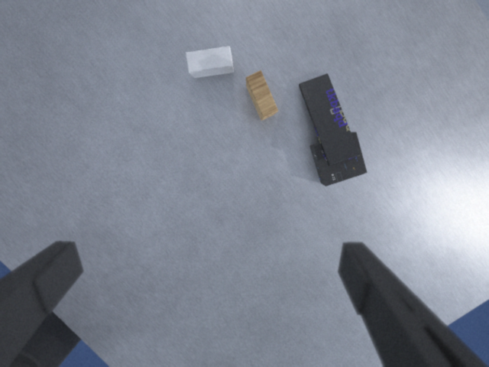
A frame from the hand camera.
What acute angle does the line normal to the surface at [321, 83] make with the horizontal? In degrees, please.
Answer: 73
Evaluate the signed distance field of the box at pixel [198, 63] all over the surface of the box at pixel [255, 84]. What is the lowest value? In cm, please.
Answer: 2.5
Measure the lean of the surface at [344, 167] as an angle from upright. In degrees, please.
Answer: 90
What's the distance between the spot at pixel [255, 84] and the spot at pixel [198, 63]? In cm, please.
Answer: 8.1
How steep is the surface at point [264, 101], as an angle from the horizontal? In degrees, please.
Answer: 0
